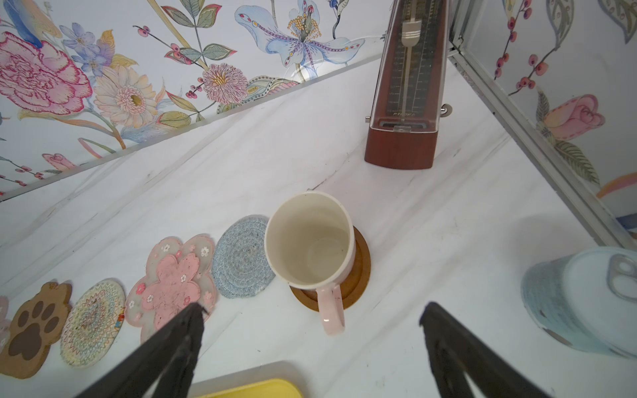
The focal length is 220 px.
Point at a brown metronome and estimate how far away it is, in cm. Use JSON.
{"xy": [406, 103], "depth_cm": 25.2}
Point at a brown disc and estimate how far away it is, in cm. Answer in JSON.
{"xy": [360, 272], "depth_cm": 26.6}
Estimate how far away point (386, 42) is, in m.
0.212
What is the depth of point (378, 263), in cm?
27.4
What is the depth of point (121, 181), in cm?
45.7
